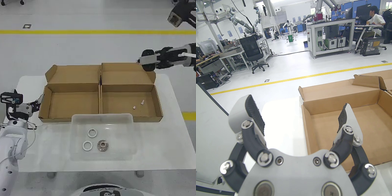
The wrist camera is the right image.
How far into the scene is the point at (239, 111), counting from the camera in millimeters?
85
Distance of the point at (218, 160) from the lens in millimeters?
394
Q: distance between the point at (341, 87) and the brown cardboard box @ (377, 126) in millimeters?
247
